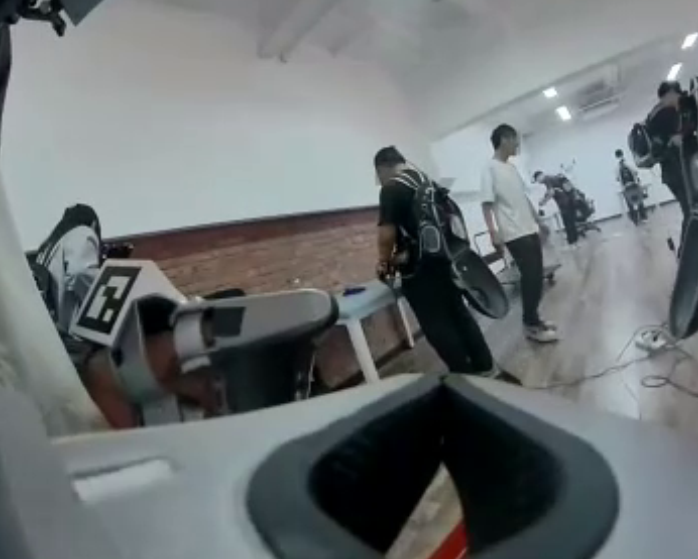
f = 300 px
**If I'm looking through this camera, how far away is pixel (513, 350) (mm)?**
2080 mm or so.

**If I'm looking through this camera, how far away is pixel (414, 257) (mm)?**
It's roughly 1626 mm from the lens.

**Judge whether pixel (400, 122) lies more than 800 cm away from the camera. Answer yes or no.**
no

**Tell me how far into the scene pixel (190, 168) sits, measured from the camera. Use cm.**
That's 197.7 cm.

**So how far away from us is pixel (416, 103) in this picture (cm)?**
About 333.1 cm from the camera.

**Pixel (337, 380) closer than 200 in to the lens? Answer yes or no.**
yes

